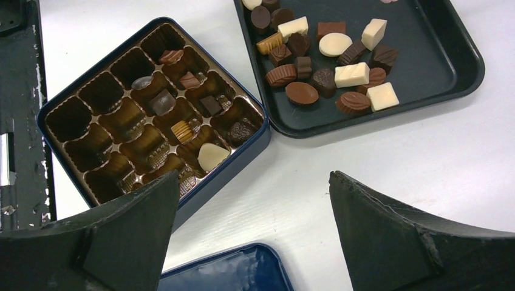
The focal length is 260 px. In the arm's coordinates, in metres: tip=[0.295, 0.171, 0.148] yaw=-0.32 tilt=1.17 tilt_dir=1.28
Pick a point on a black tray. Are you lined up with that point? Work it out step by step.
Black tray: at (436, 74)
Where the gripper would land if lowered straight down: (264, 198)
Gap right in the image ≈ 0.204 m
Gap up in the image ≈ 0.141 m
Image right, in the arm's axes = (cos(yaw), sin(yaw)) = (cos(-0.32), sin(-0.32)) = (0.949, -0.315)
Image up, in the arm's axes = (-sin(yaw), cos(yaw)) = (0.315, 0.949)
Move = gap right × image right + gap up × image up = 0.204 × (0.949, -0.315) + 0.141 × (0.315, 0.949) = (0.238, 0.070) m
Target = tip + move = (0.295, 0.171) + (0.238, 0.070) = (0.533, 0.241) m
Distance to move = √(0.238² + 0.070²) = 0.248 m
Lined up (within 0.02 m)? 0.248 ≥ 0.02, so no
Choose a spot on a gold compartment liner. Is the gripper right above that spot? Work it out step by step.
Gold compartment liner: at (120, 148)
Where the gripper would land if lowered straight down: (264, 198)
Gap right in the image ≈ -0.142 m
Gap up in the image ≈ 0.046 m
Image right, in the arm's axes = (cos(yaw), sin(yaw)) = (cos(-0.32), sin(-0.32)) = (0.949, -0.315)
Image up, in the arm's axes = (-sin(yaw), cos(yaw)) = (0.315, 0.949)
Move = gap right × image right + gap up × image up = -0.142 × (0.949, -0.315) + 0.046 × (0.315, 0.949) = (-0.120, 0.088) m
Target = tip + move = (0.295, 0.171) + (-0.120, 0.088) = (0.175, 0.259) m
Distance to move = √((-0.120)² + 0.088²) = 0.149 m
Lined up (within 0.02 m)? 0.149 ≥ 0.02, so no
